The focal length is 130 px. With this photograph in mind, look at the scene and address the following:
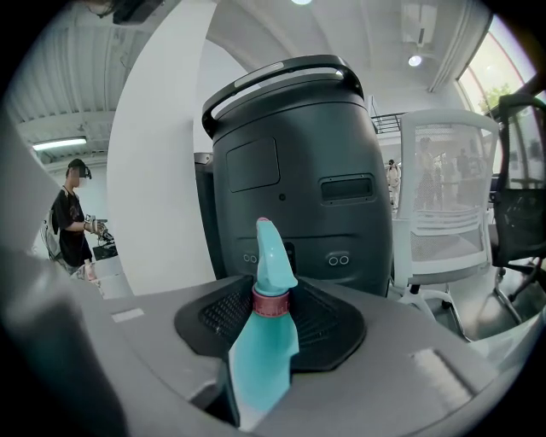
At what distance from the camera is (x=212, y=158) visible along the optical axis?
683 millimetres

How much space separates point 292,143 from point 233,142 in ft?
0.563

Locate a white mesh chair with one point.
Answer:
[444,206]

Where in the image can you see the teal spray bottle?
(263, 367)

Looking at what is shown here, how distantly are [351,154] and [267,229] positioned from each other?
0.259 metres

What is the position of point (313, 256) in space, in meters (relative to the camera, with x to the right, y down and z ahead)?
(0.093, 0.099, 0.287)

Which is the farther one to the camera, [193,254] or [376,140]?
[193,254]

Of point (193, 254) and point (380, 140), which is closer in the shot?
point (193, 254)

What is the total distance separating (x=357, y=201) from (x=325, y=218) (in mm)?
81

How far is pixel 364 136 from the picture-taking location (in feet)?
0.766

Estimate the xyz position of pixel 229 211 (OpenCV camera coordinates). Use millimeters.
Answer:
(-132, -9, 366)

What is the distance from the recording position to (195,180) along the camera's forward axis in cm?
34.5

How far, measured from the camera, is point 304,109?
0.822 feet

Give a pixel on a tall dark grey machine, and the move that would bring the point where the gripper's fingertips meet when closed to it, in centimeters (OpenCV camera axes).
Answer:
[290,162], offset (4.4, -17.0, 17.1)

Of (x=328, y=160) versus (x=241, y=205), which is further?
(x=241, y=205)

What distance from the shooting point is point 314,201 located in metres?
0.272

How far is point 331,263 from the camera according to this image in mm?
275

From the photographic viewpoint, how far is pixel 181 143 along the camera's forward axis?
0.300 metres

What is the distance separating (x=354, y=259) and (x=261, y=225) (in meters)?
0.265

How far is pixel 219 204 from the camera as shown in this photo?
1.283 ft
